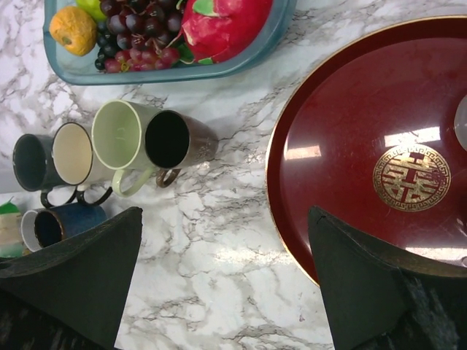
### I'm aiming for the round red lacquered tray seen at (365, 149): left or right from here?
right

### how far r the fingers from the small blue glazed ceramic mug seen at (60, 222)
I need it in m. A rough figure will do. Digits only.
0.34

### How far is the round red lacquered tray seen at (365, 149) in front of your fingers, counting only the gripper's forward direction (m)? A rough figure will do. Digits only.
0.14

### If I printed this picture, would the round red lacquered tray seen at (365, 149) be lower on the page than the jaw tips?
no

